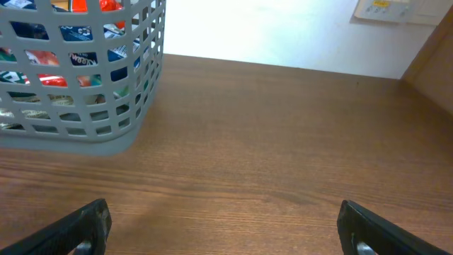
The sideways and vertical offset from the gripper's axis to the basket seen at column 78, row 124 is 16.5 centimeters left and 3.3 centimeters down.
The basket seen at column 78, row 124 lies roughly 23.2 centimeters from the fingertips.
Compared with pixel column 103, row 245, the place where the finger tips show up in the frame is higher.
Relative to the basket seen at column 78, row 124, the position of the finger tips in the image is lower.
